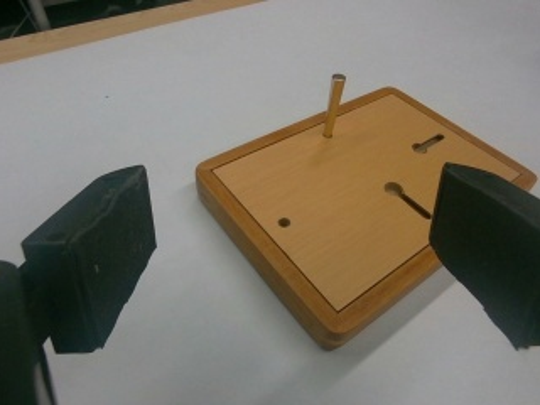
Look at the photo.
What is the true 3D distance from the peg near (x=333, y=105) to pixel (x=208, y=194)? 95mm.
Give an estimate of the distance between pixel (x=488, y=242) and pixel (x=100, y=58). 370mm.
Need depth of the peg near (x=333, y=105) from the camera. 229mm.
How far is pixel (x=73, y=216) away from pixel (x=461, y=162)? 233mm.
What's the depth of pixel (x=134, y=71) in this frame? 333mm.
What's the camera depth reading for pixel (x=461, y=162)? 237mm.
I want to know how far pixel (x=73, y=216) is from the camera. 75mm.
